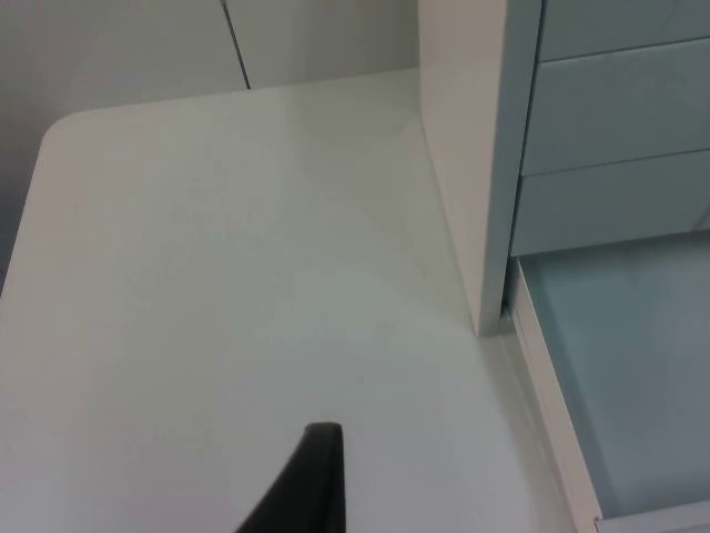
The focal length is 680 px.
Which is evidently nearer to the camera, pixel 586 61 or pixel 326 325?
pixel 586 61

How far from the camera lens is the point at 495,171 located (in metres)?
0.363

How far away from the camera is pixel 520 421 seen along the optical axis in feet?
1.549

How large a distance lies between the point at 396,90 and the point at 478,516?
1.391 ft

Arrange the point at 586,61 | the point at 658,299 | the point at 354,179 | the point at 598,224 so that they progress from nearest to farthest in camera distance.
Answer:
1. the point at 586,61
2. the point at 598,224
3. the point at 658,299
4. the point at 354,179

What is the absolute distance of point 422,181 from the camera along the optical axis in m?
0.611

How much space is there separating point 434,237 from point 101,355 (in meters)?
0.285

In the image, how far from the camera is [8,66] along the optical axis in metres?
0.653

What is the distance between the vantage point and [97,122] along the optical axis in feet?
2.313

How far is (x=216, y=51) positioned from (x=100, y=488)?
1.351ft

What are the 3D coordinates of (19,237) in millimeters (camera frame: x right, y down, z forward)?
(-308, -38, 623)

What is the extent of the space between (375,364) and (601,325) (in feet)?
0.549

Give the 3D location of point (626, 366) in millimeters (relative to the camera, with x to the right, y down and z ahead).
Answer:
(187, 62, 480)

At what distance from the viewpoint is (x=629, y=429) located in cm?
45.7

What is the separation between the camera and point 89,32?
632 mm

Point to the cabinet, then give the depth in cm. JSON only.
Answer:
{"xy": [460, 167], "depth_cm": 46.0}

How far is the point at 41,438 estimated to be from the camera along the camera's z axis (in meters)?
0.502

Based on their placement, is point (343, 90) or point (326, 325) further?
point (343, 90)
